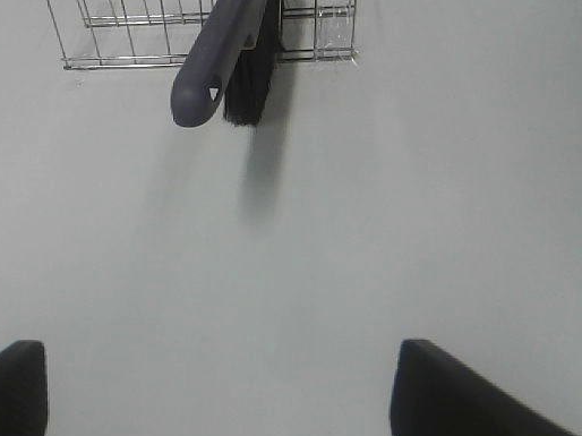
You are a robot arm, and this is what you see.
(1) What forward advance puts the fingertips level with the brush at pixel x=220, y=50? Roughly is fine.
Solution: 11in more.
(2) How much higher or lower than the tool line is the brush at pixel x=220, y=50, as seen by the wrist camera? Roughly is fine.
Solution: Offset is 2in up.
